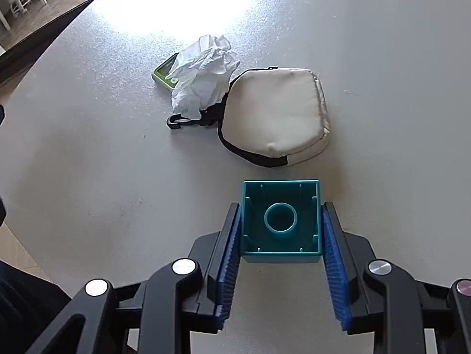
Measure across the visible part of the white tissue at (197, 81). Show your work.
Physical size ≈ 6.3 cm
Edge pixels: (181, 114), (220, 37)
Apparent size = √((220 - 181)² + (114 - 37)²) = 86 px
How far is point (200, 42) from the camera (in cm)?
19.7
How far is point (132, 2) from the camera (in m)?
0.361
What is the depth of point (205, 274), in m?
0.078
